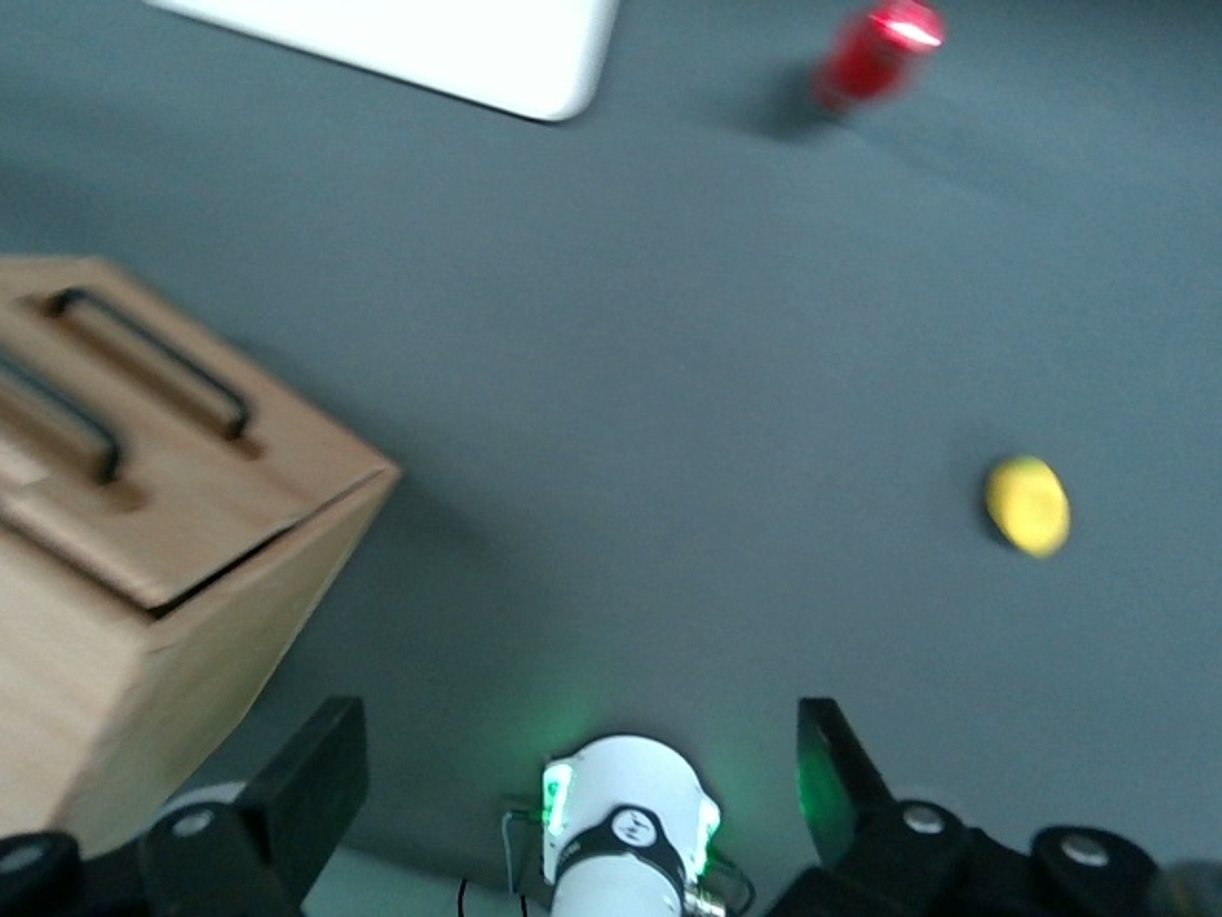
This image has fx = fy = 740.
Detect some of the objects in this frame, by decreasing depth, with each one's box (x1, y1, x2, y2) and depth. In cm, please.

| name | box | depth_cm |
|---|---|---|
| yellow lemon | [985, 457, 1071, 558] | 62.1 |
| white tray | [147, 0, 617, 120] | 58.4 |
| wooden box | [0, 258, 397, 854] | 42.3 |
| red can | [810, 0, 945, 113] | 41.3 |

